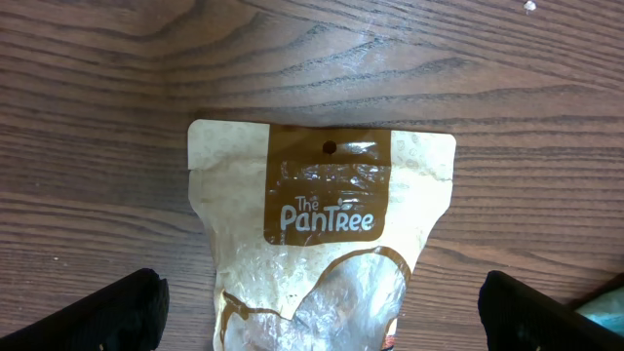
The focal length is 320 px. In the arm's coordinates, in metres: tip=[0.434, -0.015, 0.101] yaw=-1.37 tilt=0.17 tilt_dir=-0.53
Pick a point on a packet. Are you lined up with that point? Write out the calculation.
Packet: at (319, 201)
Where the gripper would land: (294, 190)
Offset right in the image ≈ 0.013 m
Offset up in the image ≈ -0.006 m
Image right, in the arm's axes = (cos(yaw), sin(yaw)) = (cos(-1.37), sin(-1.37)) = (0.199, -0.980)
Image up, in the arm's axes = (-sin(yaw), cos(yaw)) = (0.980, 0.199)
Move = offset right × image right + offset up × image up = 0.013 × (0.199, -0.980) + (-0.006) × (0.980, 0.199) = (-0.003, -0.014) m
New position = tip + move = (0.434, -0.015) + (-0.003, -0.014) = (0.431, -0.029) m
Length of the move = √((-0.003)² + (-0.014)²) = 0.014 m
Lined up (within 0.02 m)? 0.014 < 0.02, so yes
